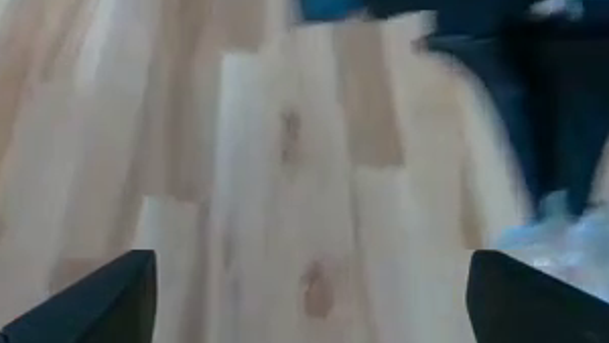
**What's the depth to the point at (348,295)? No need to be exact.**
~0.39 metres

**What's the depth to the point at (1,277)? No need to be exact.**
~0.35 metres

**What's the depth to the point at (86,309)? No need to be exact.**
~0.08 metres

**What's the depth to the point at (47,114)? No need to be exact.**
~0.43 metres

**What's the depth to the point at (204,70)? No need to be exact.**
~0.48 metres

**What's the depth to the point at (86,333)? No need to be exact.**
~0.07 metres

